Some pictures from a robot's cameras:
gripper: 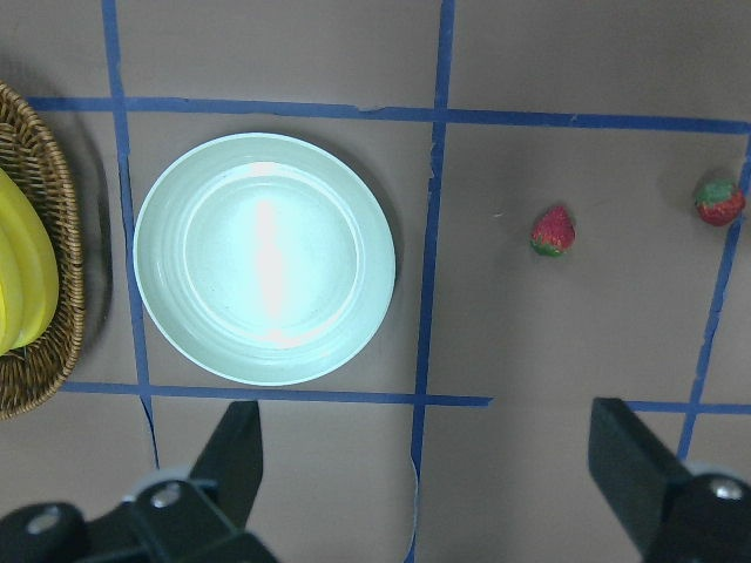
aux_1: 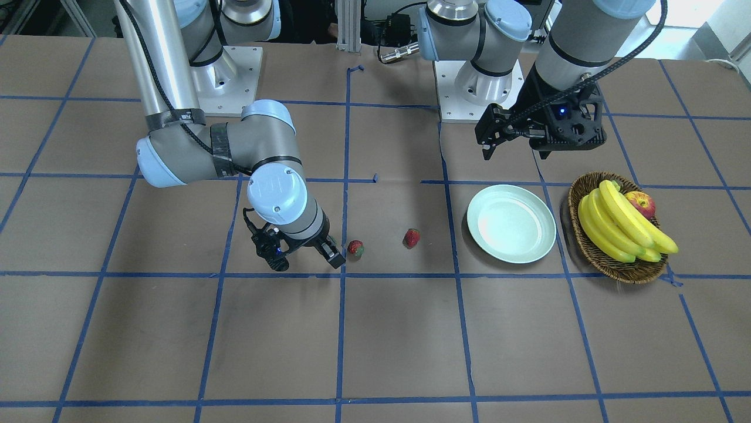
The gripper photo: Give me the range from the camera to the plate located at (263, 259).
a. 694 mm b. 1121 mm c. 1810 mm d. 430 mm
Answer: d
